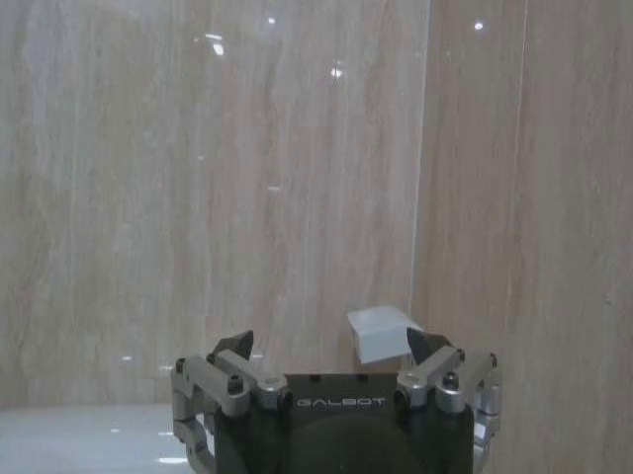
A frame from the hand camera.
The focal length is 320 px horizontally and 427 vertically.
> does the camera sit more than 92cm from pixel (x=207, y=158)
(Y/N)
N
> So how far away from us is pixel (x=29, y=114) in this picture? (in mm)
490
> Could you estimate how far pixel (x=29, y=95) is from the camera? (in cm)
49.1
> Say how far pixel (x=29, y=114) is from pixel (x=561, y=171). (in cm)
72.3
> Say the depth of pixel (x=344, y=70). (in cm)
56.9
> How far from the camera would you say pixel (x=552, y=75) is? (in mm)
359
